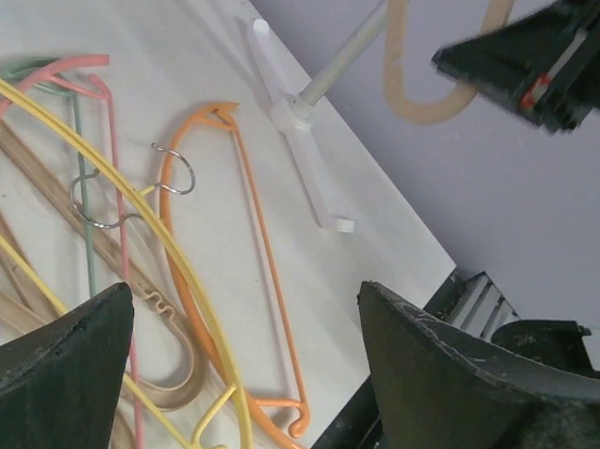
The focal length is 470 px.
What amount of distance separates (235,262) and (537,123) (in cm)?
26.5

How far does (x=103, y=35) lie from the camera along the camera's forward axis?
49.2 centimetres

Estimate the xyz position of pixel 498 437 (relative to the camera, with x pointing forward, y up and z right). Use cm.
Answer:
(6.9, -3.1, 2.8)

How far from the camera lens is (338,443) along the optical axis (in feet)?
1.310

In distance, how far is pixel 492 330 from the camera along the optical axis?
2.236 ft

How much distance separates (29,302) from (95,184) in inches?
4.90

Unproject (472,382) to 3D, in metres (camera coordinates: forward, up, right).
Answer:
(0.077, -0.026, 0.028)

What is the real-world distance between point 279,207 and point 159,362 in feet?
0.800

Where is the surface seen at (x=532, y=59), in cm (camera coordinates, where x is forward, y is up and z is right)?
(32.6, 10.9, 15.2)

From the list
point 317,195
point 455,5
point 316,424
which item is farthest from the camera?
point 455,5

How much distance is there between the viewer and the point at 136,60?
1.653 feet

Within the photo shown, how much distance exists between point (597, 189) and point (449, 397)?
2.276 ft

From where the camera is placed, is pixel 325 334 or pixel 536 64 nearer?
pixel 536 64

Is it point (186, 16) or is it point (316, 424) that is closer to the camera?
point (316, 424)

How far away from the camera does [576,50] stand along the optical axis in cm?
29.9

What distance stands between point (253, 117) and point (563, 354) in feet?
1.371

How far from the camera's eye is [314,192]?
22.44 inches

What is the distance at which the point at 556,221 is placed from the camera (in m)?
0.702

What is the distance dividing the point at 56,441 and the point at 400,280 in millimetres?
549

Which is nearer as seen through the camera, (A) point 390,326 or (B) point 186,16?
(A) point 390,326

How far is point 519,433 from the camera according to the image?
0.064 metres

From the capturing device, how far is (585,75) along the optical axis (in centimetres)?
30.1

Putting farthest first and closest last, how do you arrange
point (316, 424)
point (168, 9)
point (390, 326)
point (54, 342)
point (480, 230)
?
point (480, 230), point (168, 9), point (316, 424), point (390, 326), point (54, 342)
